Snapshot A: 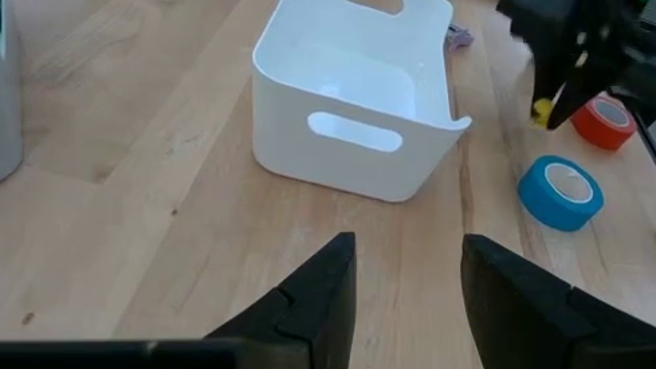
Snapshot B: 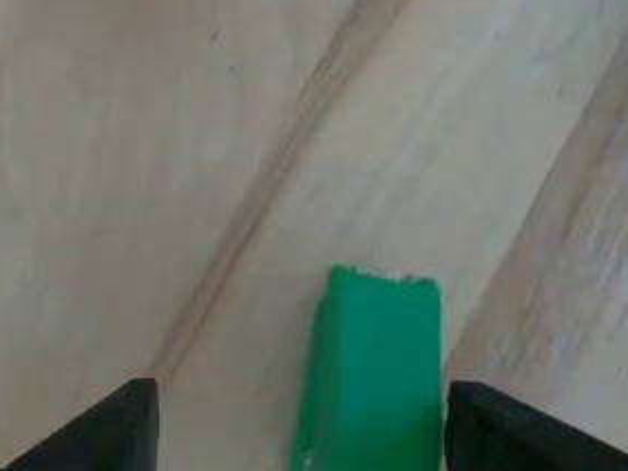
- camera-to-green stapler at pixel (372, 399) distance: 10.9 centimeters
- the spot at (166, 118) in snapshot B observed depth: 12.2 centimeters
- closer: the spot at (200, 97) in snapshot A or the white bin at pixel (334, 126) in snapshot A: the white bin at pixel (334, 126) in snapshot A
